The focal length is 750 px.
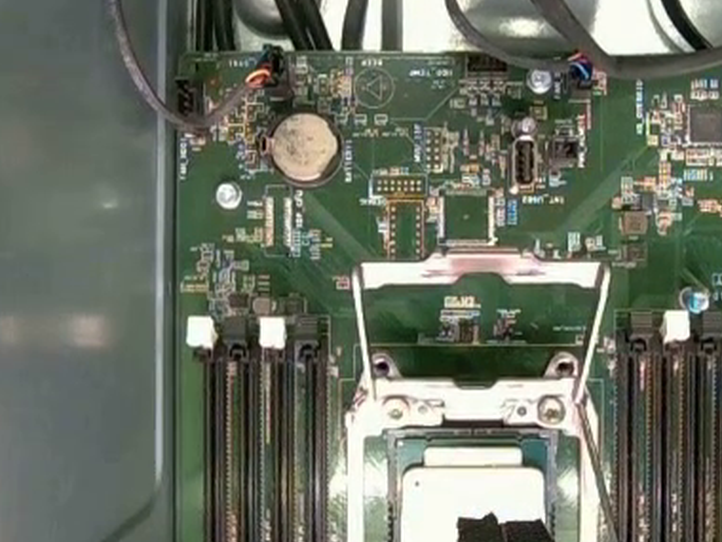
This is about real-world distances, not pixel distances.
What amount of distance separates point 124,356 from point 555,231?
0.419 ft

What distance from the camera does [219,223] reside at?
0.775 ft

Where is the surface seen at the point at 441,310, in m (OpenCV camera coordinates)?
(0.025, 0.012, 0.228)

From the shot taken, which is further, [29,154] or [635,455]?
[635,455]

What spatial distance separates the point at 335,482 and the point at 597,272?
0.102 m

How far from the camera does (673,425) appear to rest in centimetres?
21.8

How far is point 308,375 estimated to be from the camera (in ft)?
0.750

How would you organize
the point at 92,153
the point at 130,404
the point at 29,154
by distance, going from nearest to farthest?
the point at 29,154 → the point at 92,153 → the point at 130,404

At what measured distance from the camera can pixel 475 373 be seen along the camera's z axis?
22.7 centimetres

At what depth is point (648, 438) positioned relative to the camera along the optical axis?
0.219m

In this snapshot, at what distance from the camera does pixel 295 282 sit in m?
0.234

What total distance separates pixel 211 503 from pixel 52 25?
14.0cm

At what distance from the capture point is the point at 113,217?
0.664 ft

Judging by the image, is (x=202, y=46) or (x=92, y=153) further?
(x=202, y=46)

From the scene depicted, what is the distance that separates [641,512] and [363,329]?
3.99 inches

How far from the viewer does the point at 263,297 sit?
23.3 centimetres

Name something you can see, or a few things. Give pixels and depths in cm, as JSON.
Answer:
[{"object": "cpu cover", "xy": [481, 267], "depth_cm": 22.1}]

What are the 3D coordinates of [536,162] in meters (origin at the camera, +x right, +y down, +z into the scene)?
(0.051, -0.032, 0.215)
